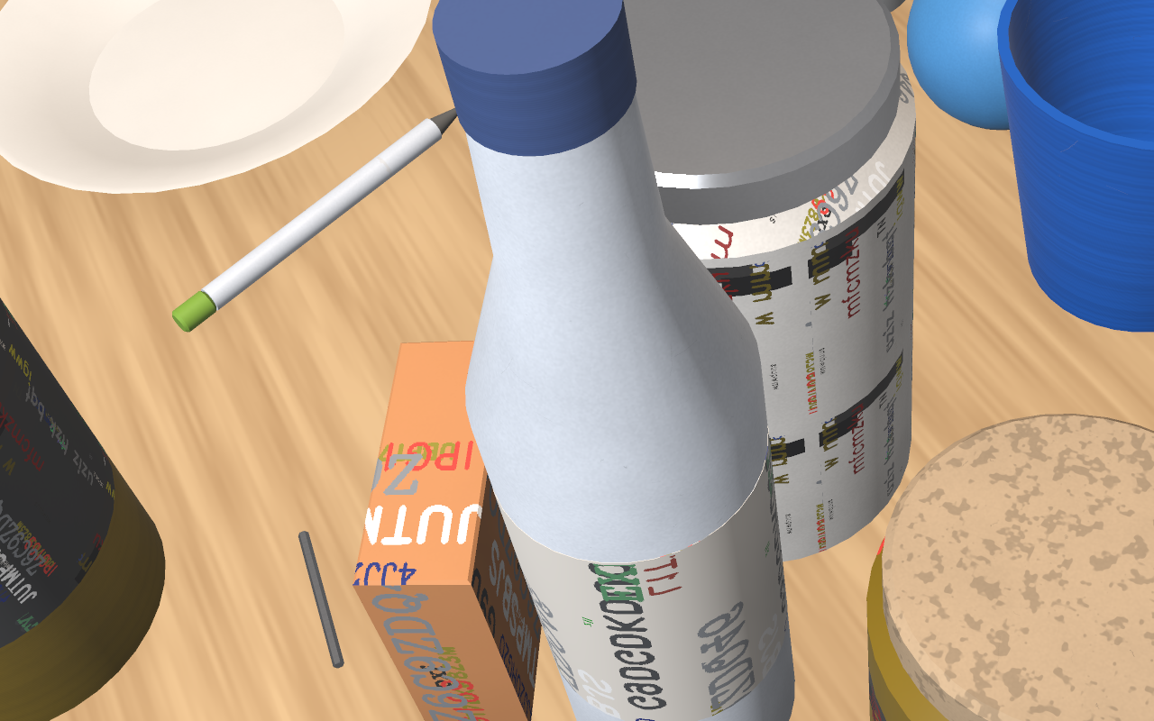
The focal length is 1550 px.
The vector from the bottle @ (x=613, y=383) to the pen @ (x=310, y=222) has a length of 29 cm.
The vector from the box @ (x=444, y=552) to the spot at (x=882, y=290) has a length of 12 cm.
The vector from the spot at (x=765, y=214) to the spot at (x=101, y=284) has a length of 30 cm.
The vector from the spot at (x=439, y=514) to the spot at (x=647, y=718) has a length of 7 cm.
The vector from the spot at (x=518, y=479) to the spot at (x=599, y=705) has a length of 10 cm.
Out of the box @ (x=444, y=552) and the bottle @ (x=613, y=383), the one further from the camera is the box.
In this image, the depth of the pen @ (x=310, y=222) is roughly 54 cm.
